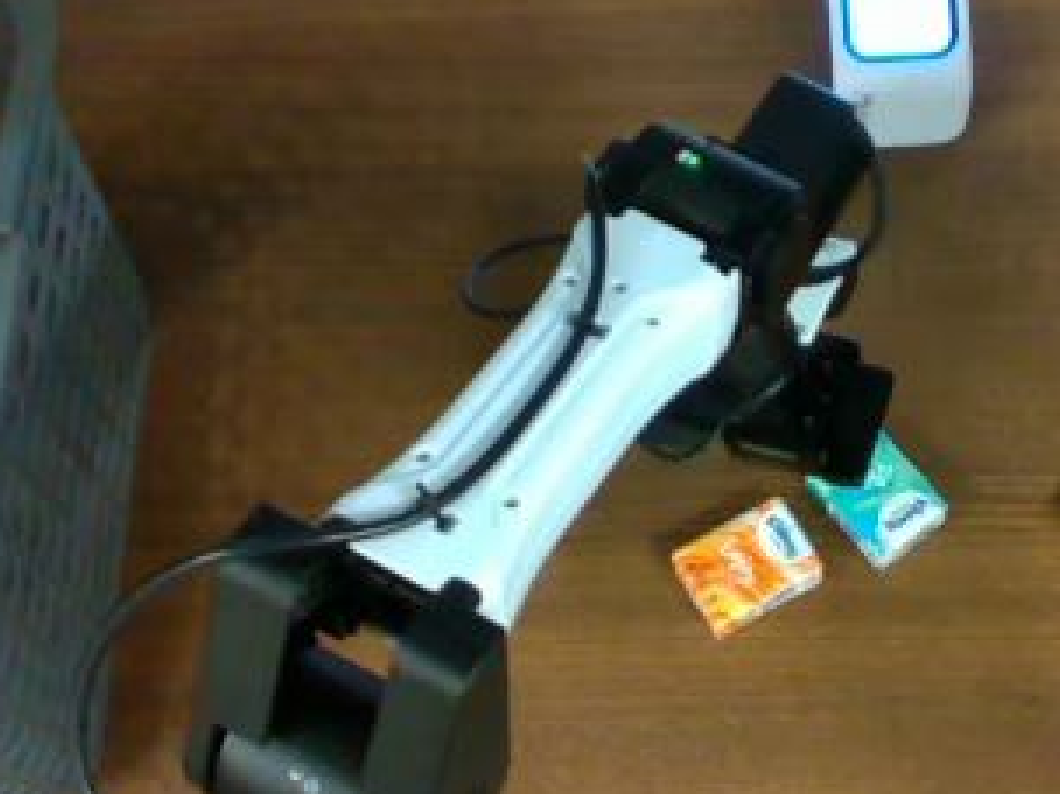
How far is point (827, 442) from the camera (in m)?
0.76
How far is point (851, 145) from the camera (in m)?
0.71
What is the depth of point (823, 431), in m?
0.76
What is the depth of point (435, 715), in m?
0.48
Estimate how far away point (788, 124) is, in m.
0.69
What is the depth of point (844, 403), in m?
0.77
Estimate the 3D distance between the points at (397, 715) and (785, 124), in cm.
32.3
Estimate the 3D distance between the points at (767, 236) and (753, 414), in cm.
16.0
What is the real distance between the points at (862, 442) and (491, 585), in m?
0.32
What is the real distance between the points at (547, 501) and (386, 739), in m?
0.09
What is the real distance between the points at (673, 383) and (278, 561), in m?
0.17
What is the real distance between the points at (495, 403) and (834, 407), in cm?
26.3
